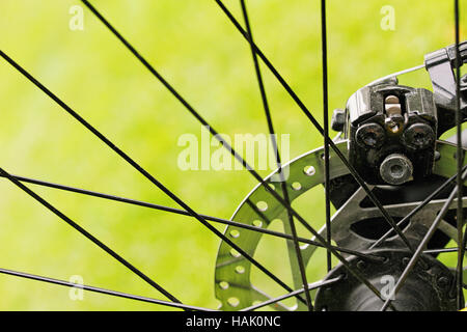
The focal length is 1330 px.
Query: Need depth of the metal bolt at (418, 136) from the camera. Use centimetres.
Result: Approximately 62.1 centimeters.
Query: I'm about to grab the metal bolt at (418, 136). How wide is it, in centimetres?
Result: Close to 1.5 centimeters.
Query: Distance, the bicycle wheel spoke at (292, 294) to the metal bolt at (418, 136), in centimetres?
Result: I'd say 9.6 centimeters.
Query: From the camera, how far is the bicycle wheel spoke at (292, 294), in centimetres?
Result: Looks like 63.3 centimeters.
